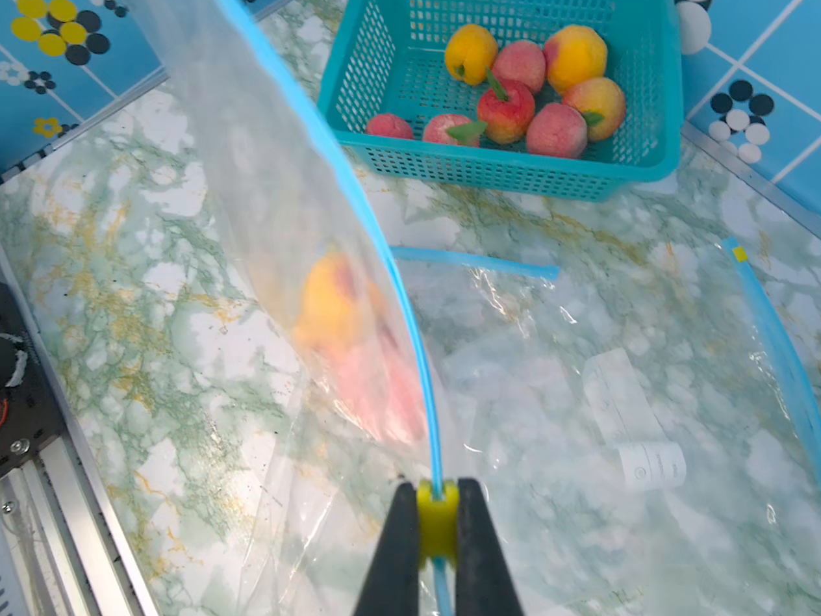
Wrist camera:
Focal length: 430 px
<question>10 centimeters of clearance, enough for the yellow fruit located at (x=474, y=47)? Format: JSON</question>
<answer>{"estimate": true}</answer>
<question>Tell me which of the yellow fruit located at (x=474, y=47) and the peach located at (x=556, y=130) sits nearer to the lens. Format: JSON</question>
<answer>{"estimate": "peach"}</answer>
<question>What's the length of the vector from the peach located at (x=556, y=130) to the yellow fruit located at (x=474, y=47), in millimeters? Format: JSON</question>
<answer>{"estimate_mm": 153}</answer>
